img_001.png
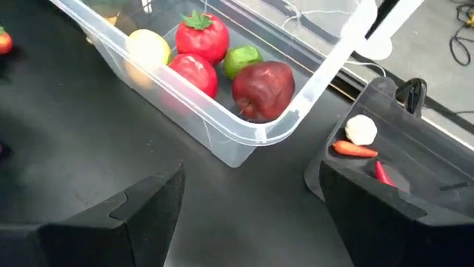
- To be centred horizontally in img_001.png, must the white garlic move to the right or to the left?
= left
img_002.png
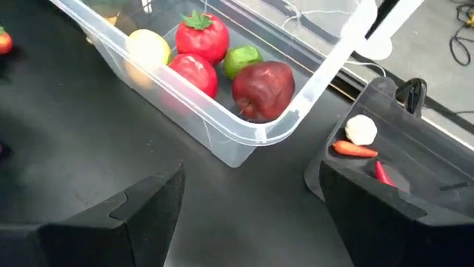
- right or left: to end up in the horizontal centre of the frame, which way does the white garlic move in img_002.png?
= left
